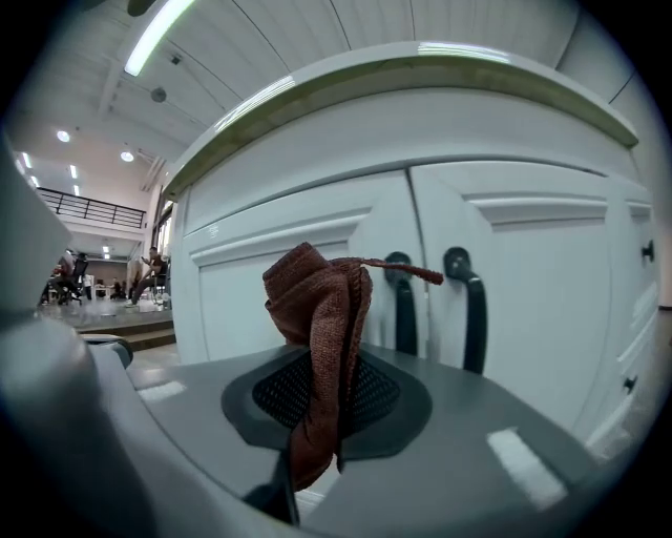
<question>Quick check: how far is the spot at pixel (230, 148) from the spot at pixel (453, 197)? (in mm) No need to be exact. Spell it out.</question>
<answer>Two hundred forty-five millimetres</answer>
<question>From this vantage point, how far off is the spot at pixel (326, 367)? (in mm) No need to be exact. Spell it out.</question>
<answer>Seventy-six millimetres</answer>
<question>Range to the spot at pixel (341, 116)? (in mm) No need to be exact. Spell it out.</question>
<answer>One hundred eighteen millimetres</answer>
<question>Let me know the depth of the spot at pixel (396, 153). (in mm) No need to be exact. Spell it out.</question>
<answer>One hundred two millimetres</answer>
